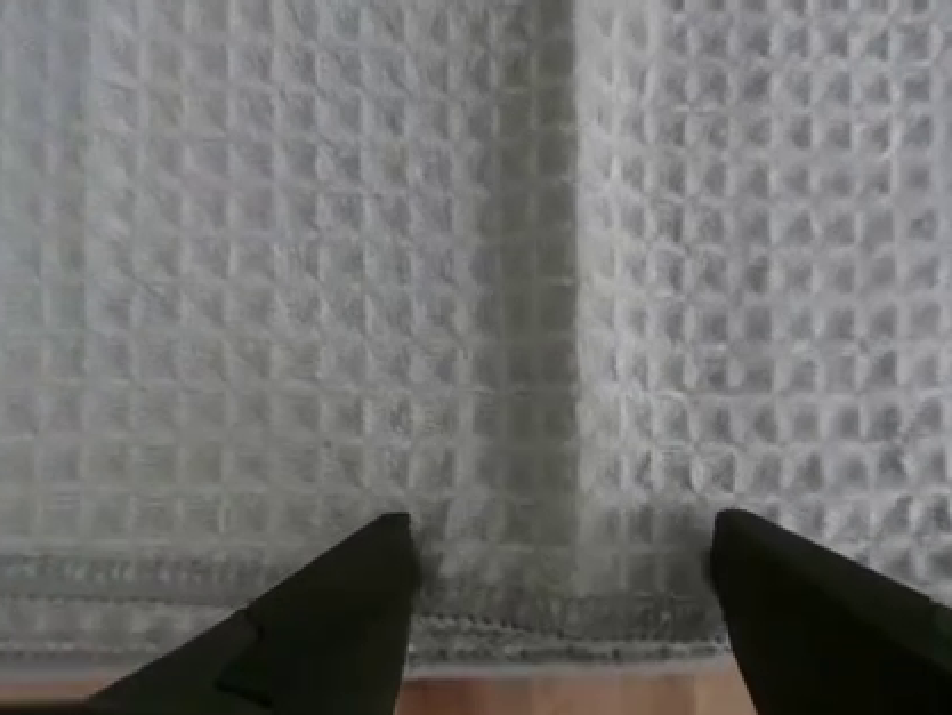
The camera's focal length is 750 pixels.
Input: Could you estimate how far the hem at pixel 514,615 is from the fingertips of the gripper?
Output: 0.014 m.
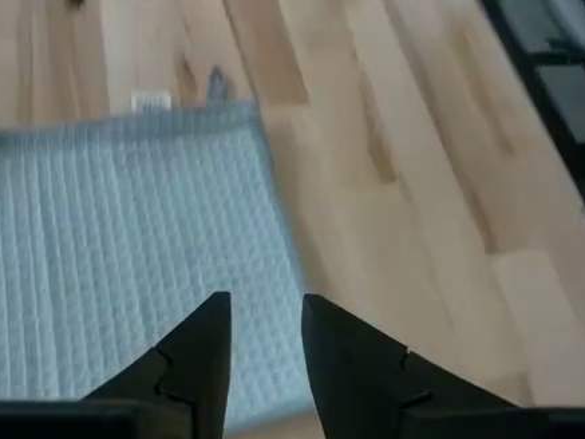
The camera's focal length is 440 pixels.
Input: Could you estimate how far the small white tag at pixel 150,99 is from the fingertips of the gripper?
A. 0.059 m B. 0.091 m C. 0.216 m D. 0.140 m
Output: C. 0.216 m
